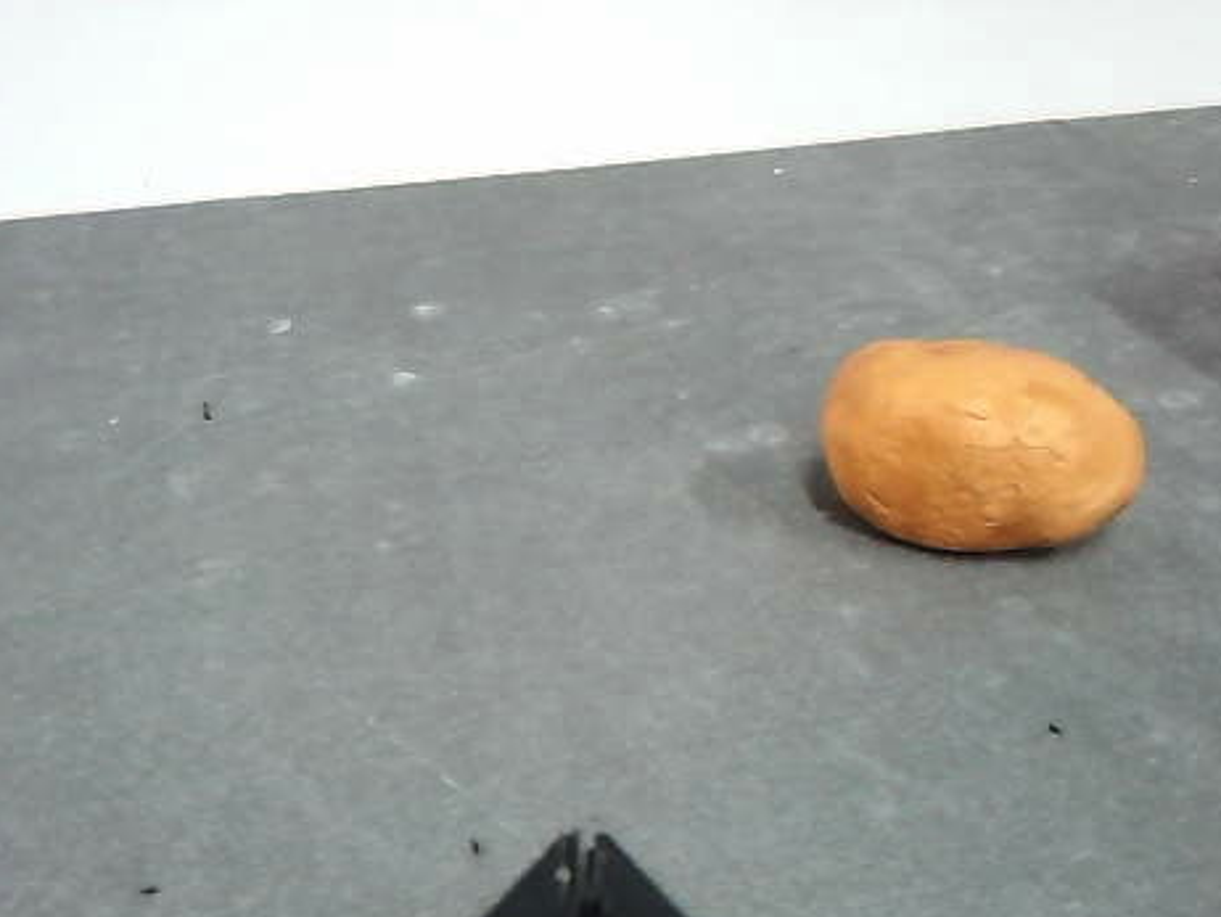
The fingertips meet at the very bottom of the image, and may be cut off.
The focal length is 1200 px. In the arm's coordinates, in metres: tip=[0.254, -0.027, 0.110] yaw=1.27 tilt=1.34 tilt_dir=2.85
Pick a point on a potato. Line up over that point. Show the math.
Potato: pixel (981, 445)
Where the gripper would land: below the picture
Error right in the picture: about 0.109 m
Error up in the picture: about 0.215 m
Picture right, in the arm's axes = (cos(yaw), sin(yaw)) = (cos(1.27), sin(1.27)) = (0.296, 0.955)
Picture up, in the arm's axes = (-sin(yaw), cos(yaw)) = (-0.955, 0.296)
Move = error right * picture right + error up * picture up = 0.109 * (0.296, 0.955) + 0.215 * (-0.955, 0.296) = (-0.173, 0.168) m
New position = tip + move = (0.254, -0.027) + (-0.173, 0.168) = (0.081, 0.141) m
Length of the move = sqrt((-0.173)^2 + 0.168^2) = 0.241 m
Lined up already (within 0.02 m)? 0.241 >= 0.02, so no
